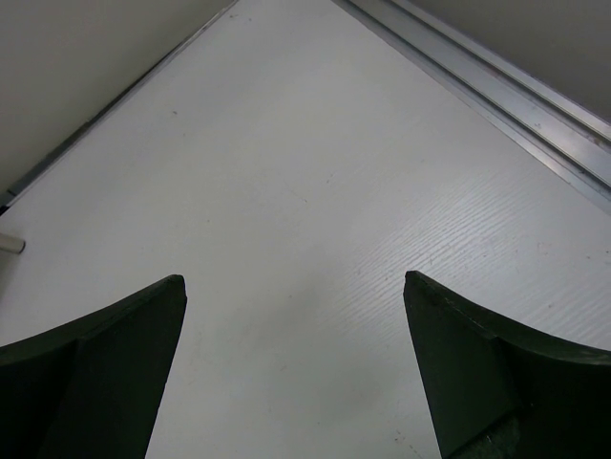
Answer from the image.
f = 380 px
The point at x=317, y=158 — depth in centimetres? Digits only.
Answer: 40.2
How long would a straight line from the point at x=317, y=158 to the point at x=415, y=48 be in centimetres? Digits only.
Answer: 16.3
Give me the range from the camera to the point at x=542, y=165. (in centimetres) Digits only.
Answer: 30.3
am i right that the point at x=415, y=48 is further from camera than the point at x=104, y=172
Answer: no
